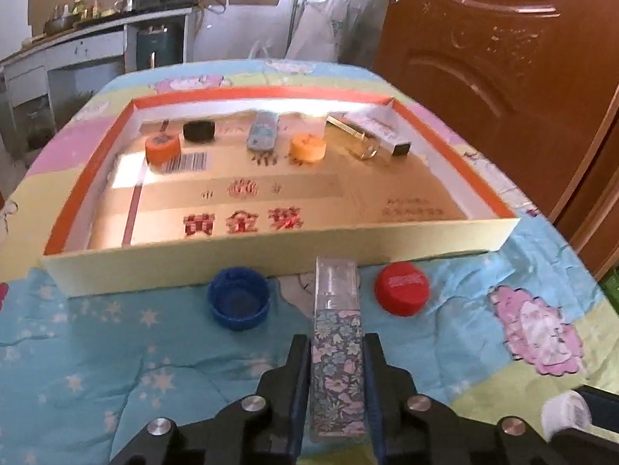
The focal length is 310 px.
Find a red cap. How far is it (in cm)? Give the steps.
Pixel: (401, 287)
Edges: (380, 273), (423, 305)
Apparent span = √((423 - 380)² + (305 - 273)²) = 54 px
Physical span ≈ 2.9 cm
Depth = focal length · physical span / apparent span = 310 · 2.9 / 54 = 16.6 cm
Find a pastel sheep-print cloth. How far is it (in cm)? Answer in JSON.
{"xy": [511, 328], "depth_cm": 17.0}
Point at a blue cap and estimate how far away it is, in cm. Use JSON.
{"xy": [237, 291], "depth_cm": 14.5}
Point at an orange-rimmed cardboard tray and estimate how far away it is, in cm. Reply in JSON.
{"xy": [133, 225], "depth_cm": 16.5}
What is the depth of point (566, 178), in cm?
45.1
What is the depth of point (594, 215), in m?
0.43
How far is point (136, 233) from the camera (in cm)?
16.3
